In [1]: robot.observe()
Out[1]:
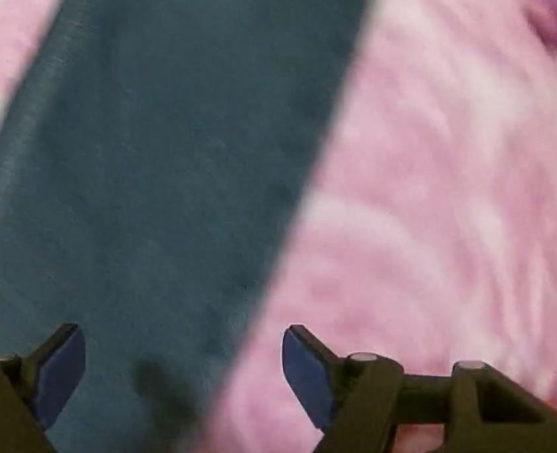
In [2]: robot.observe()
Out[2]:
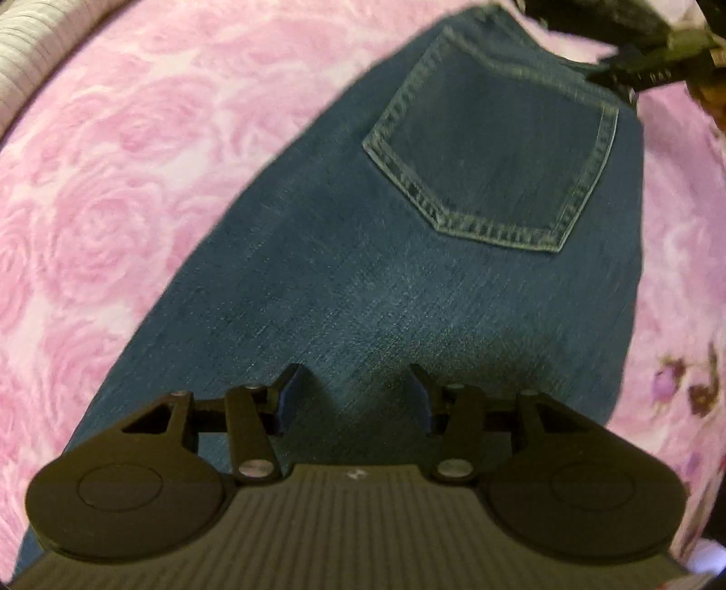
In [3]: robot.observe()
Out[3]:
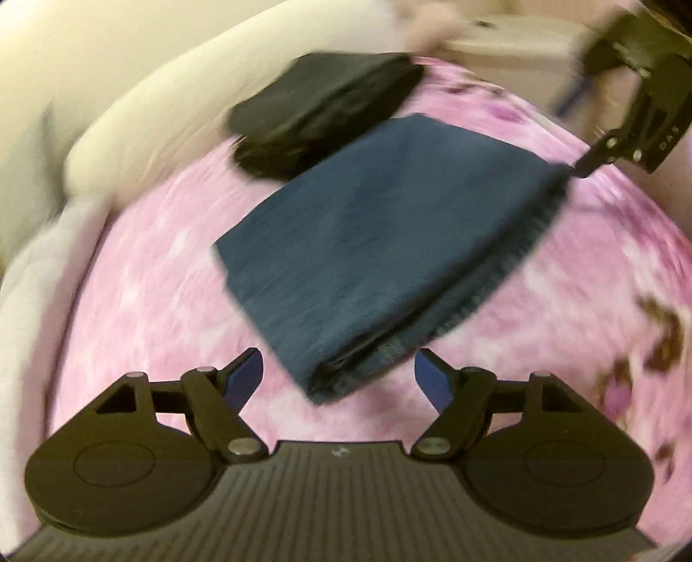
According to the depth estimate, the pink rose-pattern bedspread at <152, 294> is 46.4 cm from the camera.
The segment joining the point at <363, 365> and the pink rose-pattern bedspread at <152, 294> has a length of 39.8 cm.
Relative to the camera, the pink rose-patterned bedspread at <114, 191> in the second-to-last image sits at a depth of 18.8 cm.
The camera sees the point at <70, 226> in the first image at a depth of 22.3 cm.
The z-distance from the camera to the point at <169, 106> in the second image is 20.7 cm.
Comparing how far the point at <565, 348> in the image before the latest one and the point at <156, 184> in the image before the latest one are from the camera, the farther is the point at <156, 184> in the image before the latest one.
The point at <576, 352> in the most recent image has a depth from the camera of 19.0 cm.
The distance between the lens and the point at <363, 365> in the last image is 25.1 cm.
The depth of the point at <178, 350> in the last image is 36.3 cm.
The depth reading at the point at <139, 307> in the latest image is 45.8 cm.
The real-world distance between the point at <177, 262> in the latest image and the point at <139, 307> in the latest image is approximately 10.2 cm.
